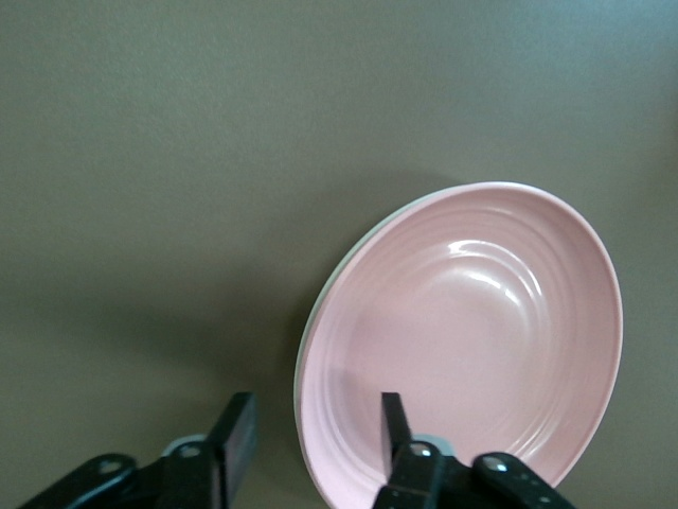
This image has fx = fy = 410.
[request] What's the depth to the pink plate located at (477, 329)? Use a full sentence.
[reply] The range from the camera to the pink plate located at (477, 329) is 23.5 centimeters.
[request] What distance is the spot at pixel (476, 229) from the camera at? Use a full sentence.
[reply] From where the picture was taken, the spot at pixel (476, 229) is about 21.8 centimeters away.
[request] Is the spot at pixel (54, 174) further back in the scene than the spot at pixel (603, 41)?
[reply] nope
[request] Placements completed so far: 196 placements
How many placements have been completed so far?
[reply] 196 placements.
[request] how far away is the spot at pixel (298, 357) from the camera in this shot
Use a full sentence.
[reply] The camera sees the spot at pixel (298, 357) at a depth of 19.9 centimeters.
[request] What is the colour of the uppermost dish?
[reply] Pale pink.
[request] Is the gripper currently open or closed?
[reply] The gripper is open.
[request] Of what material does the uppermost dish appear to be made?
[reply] It appears to be made of glazed ceramic or a similar glossy material.
